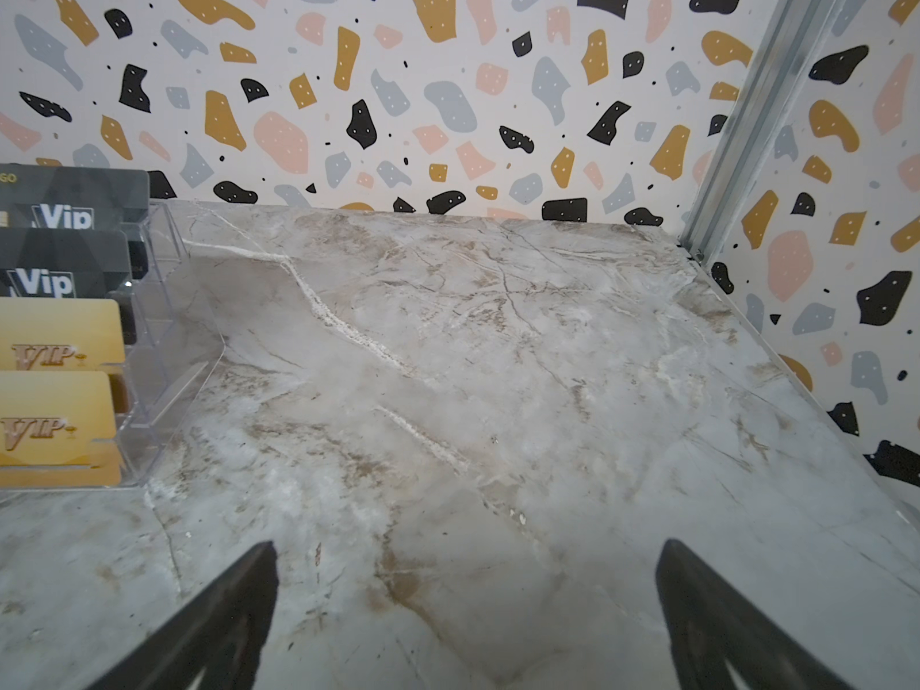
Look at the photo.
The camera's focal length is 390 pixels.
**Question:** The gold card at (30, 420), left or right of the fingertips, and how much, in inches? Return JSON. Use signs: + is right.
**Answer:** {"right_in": -8.1}

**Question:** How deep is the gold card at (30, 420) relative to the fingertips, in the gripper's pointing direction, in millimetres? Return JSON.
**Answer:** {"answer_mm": 81}

